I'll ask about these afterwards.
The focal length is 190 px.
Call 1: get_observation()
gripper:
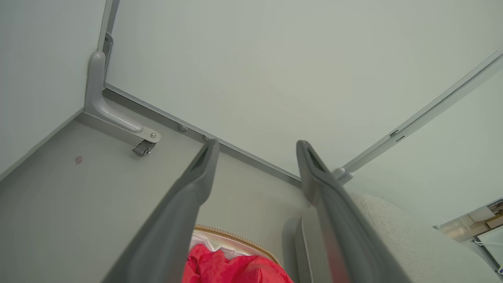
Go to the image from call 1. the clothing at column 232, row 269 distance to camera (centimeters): 40.0
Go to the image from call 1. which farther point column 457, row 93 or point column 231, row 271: point column 457, row 93
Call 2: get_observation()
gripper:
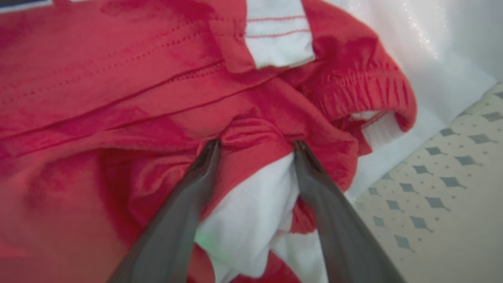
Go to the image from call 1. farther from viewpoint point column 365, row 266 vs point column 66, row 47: point column 66, row 47
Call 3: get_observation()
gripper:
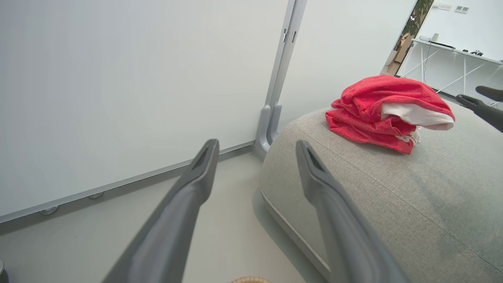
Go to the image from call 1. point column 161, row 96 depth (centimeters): 63.4
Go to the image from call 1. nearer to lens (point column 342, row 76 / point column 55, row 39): point column 55, row 39
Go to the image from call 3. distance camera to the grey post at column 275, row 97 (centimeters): 76.0
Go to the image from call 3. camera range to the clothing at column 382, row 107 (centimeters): 32.8
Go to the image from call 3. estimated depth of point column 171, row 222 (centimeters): 6.1
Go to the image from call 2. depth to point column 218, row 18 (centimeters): 7.9
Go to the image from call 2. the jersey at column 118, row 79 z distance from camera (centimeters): 8.5
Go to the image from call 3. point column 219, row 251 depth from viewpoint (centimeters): 48.8
